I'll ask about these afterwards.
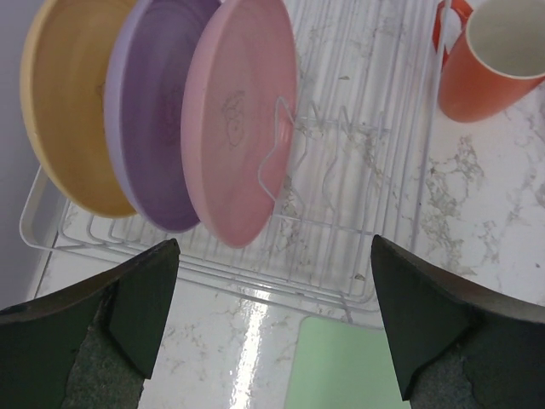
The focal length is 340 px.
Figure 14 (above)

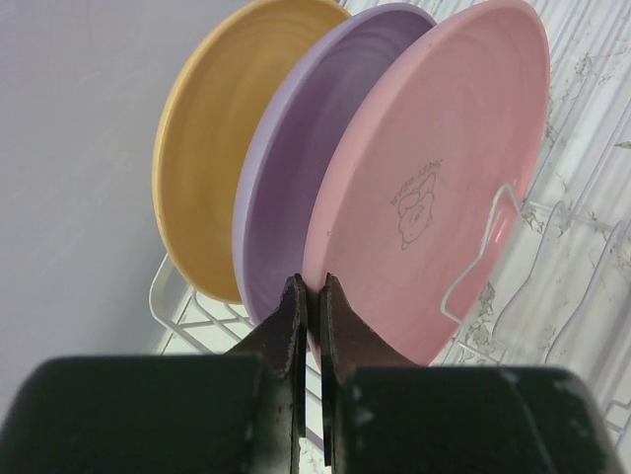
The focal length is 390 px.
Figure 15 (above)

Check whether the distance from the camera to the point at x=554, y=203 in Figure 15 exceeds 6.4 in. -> yes
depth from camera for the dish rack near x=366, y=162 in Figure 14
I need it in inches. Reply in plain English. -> The camera is 14.4 in from the dish rack near x=366, y=162 in Figure 14.
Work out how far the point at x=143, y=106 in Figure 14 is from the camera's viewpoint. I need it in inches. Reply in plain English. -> About 8.5 in from the camera.
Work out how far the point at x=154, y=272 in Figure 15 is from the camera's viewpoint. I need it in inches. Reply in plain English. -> 16.5 in from the camera.
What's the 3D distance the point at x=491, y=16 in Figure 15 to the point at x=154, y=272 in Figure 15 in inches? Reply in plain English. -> Close to 15.2 in.
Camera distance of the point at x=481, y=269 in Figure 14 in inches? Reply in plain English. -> About 12.9 in.
